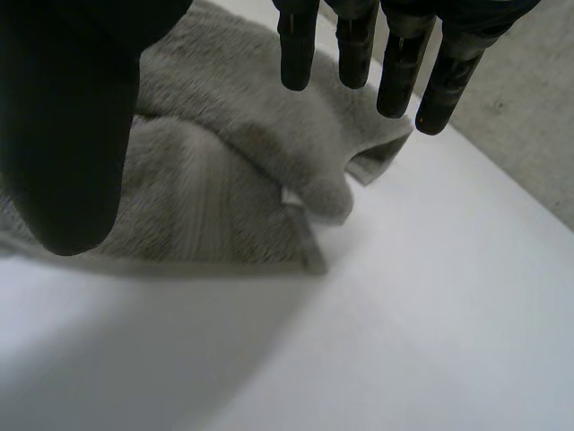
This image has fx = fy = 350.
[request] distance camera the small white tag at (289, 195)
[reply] 25.8 cm.
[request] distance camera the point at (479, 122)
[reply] 63.7 cm.
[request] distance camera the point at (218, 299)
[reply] 17.6 cm.
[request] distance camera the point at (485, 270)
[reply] 33.1 cm.
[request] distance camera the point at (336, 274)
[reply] 22.9 cm.
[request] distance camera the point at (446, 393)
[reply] 20.9 cm.
